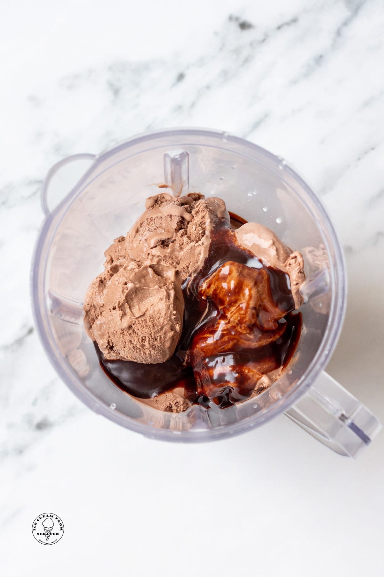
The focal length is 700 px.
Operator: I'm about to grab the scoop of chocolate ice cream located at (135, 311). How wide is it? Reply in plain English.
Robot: 57 mm or so.
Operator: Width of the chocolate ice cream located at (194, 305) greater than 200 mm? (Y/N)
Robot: N
